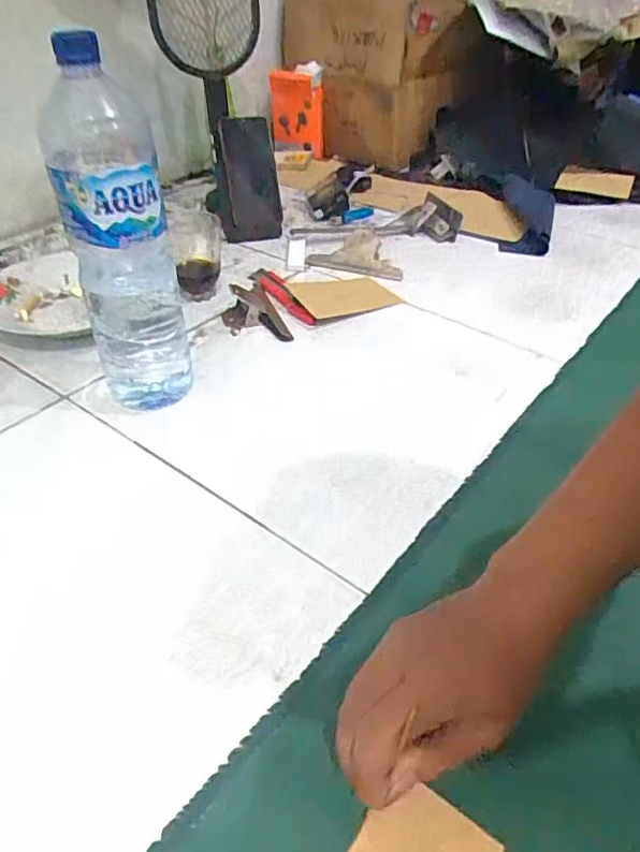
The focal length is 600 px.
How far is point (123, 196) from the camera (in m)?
0.49
